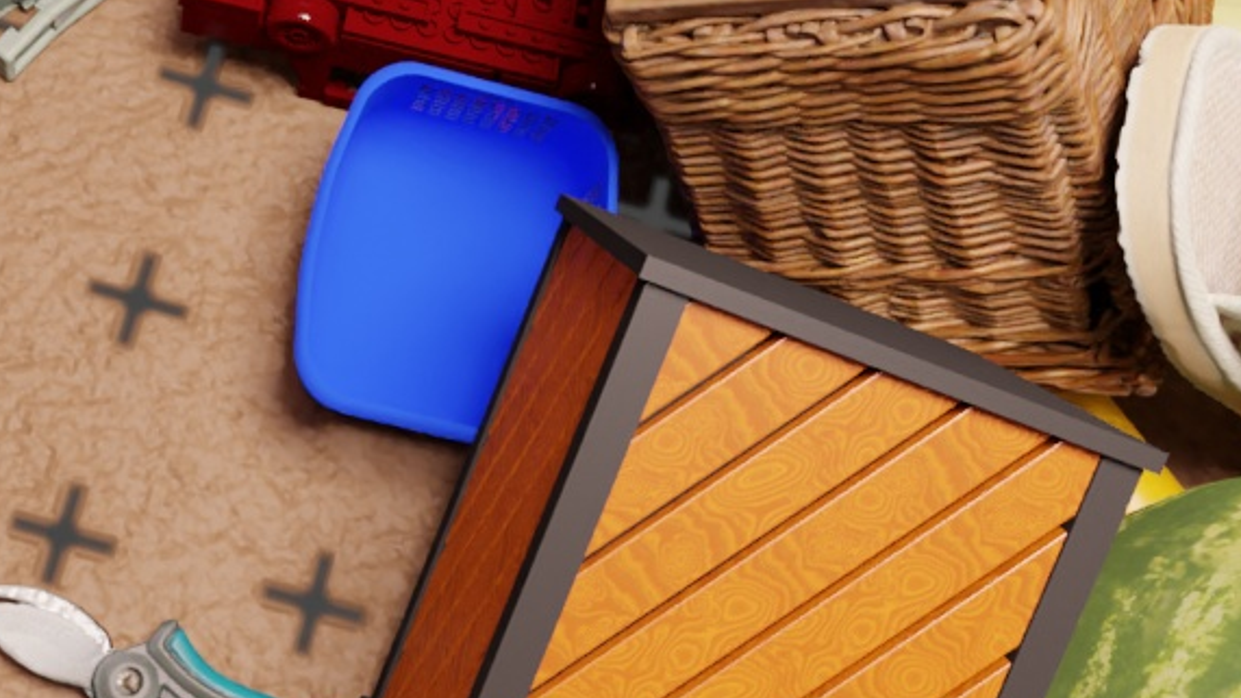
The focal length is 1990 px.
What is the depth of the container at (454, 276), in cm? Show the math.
Opposite edges: (497, 81), (399, 428)
Physical size ≈ 11.8 cm
Size in the image = √((497 - 399)² + (428 - 81)²) = 361 px
Distance = focal length × physical size / size in the image = 1990 × 11.8 / 361 = 65.0 cm
